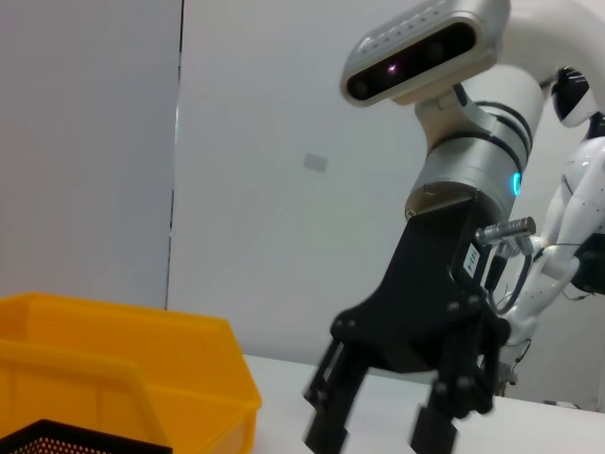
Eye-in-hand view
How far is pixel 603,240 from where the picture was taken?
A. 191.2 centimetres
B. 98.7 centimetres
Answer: A.
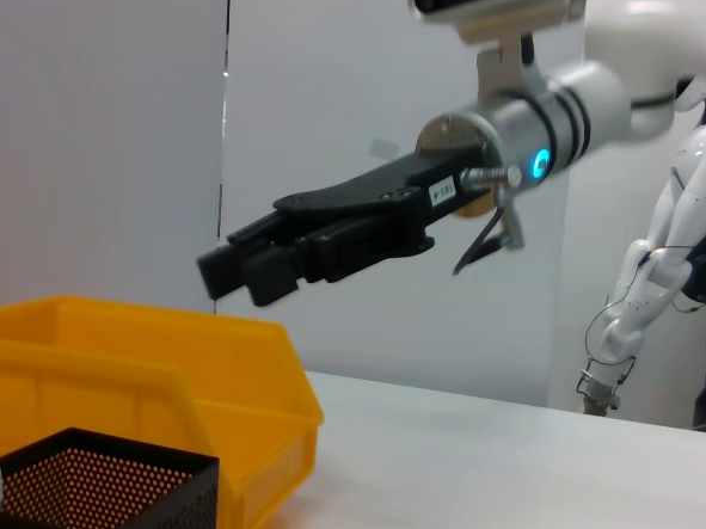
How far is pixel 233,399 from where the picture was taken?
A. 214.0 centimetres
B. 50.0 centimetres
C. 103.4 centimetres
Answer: B.
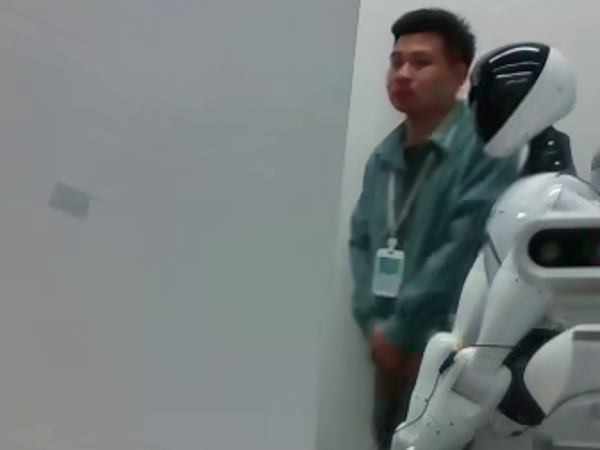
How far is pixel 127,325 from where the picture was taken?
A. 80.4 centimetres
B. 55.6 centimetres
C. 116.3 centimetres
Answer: A.
